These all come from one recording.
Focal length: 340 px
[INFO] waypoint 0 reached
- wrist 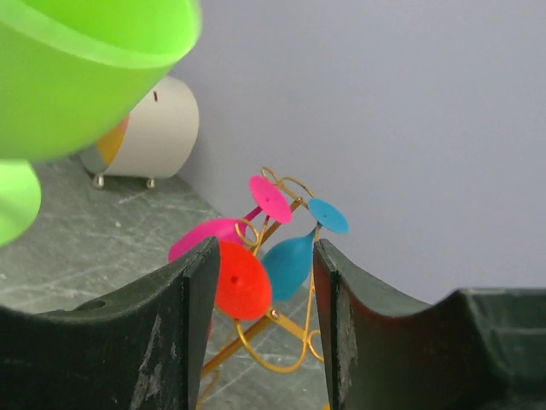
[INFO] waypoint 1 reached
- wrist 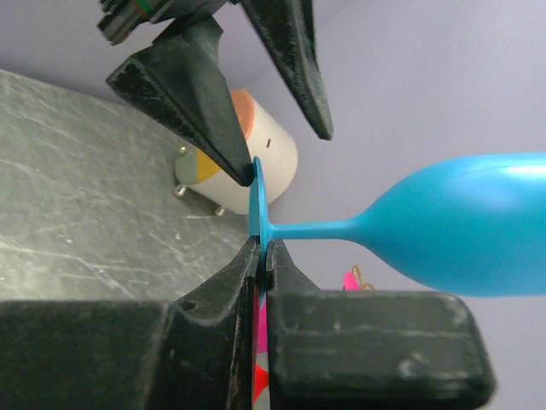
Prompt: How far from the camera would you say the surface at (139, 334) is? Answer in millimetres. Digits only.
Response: 32

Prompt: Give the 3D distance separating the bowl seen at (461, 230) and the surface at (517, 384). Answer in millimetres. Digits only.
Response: 690

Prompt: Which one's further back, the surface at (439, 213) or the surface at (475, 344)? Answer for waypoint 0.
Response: surface at (439, 213)

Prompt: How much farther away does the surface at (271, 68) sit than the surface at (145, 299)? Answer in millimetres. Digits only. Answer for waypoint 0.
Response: 676

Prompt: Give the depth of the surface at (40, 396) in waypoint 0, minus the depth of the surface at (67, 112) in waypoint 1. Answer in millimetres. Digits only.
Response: -578

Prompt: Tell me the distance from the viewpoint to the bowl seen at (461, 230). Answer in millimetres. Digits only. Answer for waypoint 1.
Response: 152

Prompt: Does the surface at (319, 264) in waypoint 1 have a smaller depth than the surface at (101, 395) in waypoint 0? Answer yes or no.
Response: No.

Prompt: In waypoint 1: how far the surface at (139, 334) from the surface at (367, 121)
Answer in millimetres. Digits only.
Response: 810

